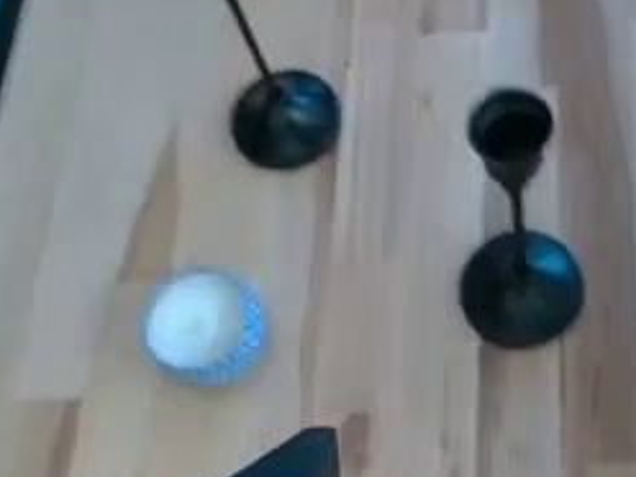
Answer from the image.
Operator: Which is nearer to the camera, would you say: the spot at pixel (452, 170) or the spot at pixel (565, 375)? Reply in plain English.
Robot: Of the spot at pixel (452, 170) and the spot at pixel (565, 375), the lower depth value goes to the spot at pixel (565, 375).
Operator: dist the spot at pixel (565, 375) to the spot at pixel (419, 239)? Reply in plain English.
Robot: The segment joining the spot at pixel (565, 375) and the spot at pixel (419, 239) has a length of 116 millimeters.
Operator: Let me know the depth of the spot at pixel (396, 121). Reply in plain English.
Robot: The depth of the spot at pixel (396, 121) is 521 millimeters.
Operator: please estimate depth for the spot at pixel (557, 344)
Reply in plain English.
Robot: The camera depth at the spot at pixel (557, 344) is 437 millimeters.
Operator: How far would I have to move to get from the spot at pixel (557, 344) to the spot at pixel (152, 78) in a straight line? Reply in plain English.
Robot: Going straight from the spot at pixel (557, 344) to the spot at pixel (152, 78) covers 315 millimeters.
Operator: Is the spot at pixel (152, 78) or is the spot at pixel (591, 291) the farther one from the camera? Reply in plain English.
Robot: Between the spot at pixel (152, 78) and the spot at pixel (591, 291), the more distant from the lens is the spot at pixel (152, 78).
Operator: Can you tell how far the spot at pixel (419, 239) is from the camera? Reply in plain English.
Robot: In camera coordinates, the spot at pixel (419, 239) has a depth of 483 millimeters.
